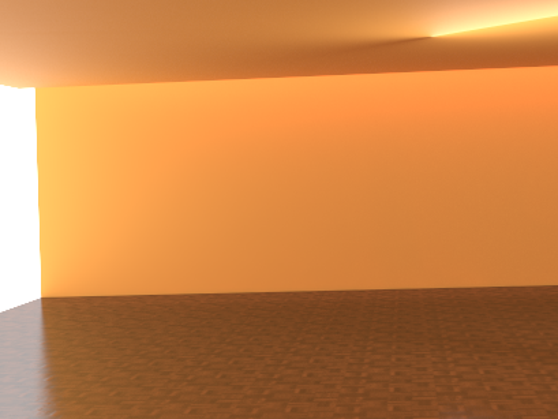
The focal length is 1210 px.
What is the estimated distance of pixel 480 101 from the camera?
382 inches

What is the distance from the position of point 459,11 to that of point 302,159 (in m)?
4.21

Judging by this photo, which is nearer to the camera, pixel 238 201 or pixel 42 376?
pixel 42 376

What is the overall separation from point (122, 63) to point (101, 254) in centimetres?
266

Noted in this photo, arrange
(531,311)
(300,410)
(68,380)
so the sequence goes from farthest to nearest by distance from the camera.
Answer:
(531,311) > (68,380) > (300,410)

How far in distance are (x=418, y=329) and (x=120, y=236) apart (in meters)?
3.48

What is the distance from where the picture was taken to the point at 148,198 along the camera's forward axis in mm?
10003

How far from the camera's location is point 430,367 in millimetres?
5944

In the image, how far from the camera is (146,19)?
18.5 ft

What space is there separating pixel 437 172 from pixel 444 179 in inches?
3.0

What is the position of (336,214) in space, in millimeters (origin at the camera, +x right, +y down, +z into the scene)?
(465, 42, 9848)

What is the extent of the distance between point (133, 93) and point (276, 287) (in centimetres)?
199

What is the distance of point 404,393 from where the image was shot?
529cm

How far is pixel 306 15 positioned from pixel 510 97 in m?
4.33

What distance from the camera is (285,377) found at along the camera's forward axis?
229 inches

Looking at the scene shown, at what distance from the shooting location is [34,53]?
701cm

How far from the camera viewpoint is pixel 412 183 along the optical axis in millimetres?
9774

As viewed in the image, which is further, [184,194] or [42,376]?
[184,194]

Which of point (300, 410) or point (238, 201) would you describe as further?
point (238, 201)

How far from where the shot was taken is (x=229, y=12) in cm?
550

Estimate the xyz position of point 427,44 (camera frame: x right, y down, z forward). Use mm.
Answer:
(893, -993, 7233)

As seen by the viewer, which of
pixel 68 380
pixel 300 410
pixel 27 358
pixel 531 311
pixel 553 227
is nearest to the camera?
pixel 300 410

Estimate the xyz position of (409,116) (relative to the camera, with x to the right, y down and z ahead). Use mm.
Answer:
(1058, -752, 9758)
